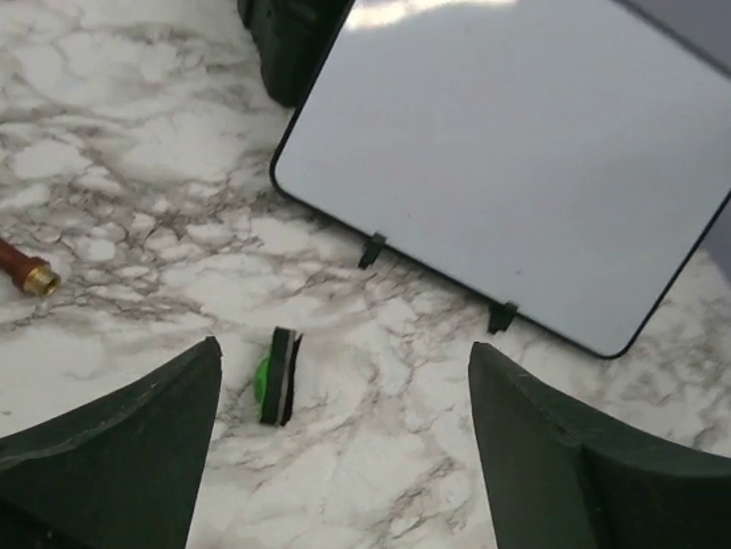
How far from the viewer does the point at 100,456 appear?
90mm

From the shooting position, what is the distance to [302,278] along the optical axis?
0.48m

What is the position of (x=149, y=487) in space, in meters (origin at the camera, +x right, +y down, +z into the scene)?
(-0.046, 0.046, 0.110)

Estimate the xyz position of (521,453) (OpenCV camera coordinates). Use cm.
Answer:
(3.6, 4.2, 11.9)

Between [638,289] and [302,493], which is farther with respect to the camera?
[638,289]

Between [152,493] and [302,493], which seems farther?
[302,493]

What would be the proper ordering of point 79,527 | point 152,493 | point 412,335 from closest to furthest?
1. point 79,527
2. point 152,493
3. point 412,335

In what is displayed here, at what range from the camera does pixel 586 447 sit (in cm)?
8.6

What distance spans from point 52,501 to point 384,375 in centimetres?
39.5

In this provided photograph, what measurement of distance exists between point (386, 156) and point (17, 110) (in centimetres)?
33.0

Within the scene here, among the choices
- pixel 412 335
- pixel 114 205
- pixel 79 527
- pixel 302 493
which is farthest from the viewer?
pixel 412 335

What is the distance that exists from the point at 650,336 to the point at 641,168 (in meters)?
0.24

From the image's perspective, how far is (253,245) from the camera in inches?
19.03

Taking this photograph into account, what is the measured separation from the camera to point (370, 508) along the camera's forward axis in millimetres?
402

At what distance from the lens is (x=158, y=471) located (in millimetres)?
114

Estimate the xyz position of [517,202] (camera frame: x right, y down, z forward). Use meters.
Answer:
(0.148, -0.070, 0.508)

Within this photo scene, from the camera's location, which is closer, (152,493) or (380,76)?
(152,493)

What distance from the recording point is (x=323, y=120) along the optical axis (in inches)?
18.86

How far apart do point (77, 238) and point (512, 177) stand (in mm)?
389

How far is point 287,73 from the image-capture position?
0.54m

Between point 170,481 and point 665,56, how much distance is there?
547 millimetres

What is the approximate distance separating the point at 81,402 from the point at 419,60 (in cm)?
44.4

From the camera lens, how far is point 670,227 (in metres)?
0.52
